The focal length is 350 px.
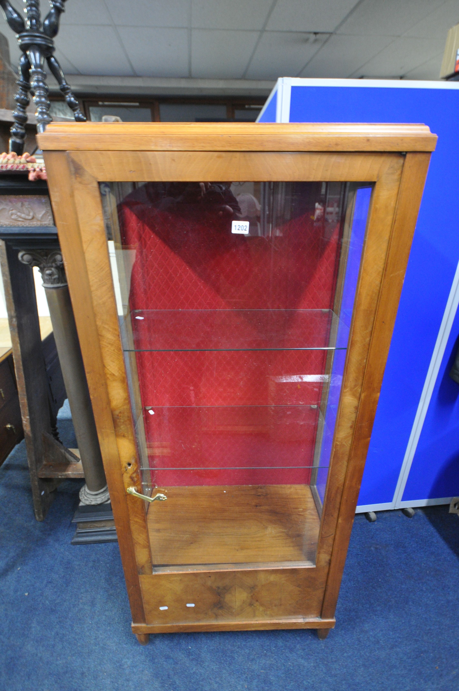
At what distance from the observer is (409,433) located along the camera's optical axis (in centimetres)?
143

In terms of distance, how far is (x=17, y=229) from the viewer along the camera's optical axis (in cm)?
108

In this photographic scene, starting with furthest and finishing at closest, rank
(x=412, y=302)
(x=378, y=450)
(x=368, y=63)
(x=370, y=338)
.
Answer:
(x=368, y=63), (x=378, y=450), (x=412, y=302), (x=370, y=338)

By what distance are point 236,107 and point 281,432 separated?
439 cm

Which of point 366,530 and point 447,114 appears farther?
point 366,530

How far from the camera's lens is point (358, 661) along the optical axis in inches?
42.5

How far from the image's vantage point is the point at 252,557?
3.39 ft

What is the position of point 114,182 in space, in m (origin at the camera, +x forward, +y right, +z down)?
(0.63, -0.21, -0.29)

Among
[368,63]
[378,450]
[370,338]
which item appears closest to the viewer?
[370,338]

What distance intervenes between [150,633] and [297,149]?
141cm

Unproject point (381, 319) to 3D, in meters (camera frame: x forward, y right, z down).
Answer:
(0.72, 0.31, -0.05)

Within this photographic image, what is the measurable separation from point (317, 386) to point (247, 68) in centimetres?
399

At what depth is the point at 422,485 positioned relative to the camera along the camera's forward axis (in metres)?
1.55

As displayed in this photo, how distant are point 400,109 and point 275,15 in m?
2.42

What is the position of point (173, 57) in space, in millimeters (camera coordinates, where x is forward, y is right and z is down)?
(3354, -531, -2758)

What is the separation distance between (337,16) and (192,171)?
124 inches

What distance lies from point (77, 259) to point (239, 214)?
374 millimetres

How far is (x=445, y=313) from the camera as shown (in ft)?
4.10

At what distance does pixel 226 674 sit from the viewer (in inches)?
41.5

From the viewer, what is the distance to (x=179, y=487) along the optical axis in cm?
121

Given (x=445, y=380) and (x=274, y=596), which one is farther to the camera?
(x=445, y=380)

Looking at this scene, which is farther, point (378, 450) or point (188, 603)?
point (378, 450)

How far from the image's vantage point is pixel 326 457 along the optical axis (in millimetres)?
936
